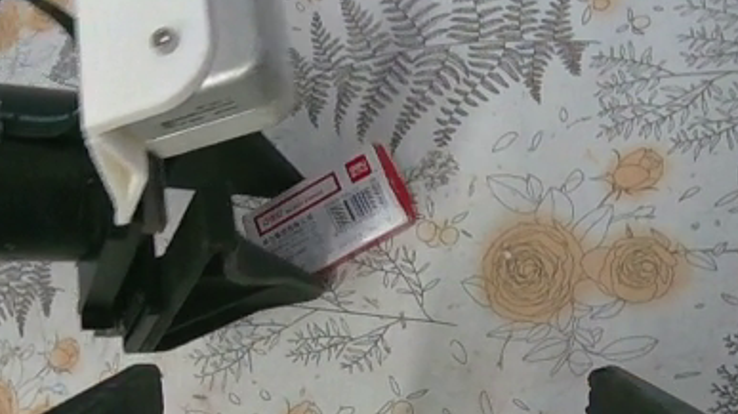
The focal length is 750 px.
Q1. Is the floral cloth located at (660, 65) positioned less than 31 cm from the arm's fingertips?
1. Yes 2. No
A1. 1

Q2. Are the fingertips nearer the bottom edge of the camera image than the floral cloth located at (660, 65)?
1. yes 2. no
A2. 1

